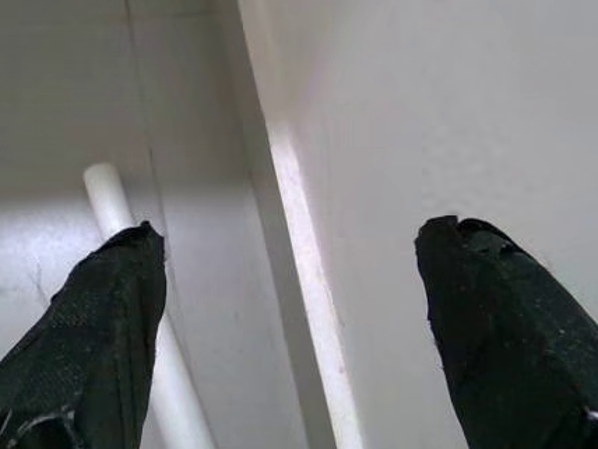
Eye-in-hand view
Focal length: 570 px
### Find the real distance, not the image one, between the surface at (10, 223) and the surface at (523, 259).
Somewhere around 48.5 cm.

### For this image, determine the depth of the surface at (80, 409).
About 6.1 cm from the camera.

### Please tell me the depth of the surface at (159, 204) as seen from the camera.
The depth is 52.1 cm.

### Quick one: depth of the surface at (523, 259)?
8.5 cm from the camera.

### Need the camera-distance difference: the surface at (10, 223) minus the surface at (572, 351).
The surface at (10, 223) is 40.8 cm farther back.

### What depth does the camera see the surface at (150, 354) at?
It's 9.0 cm away.

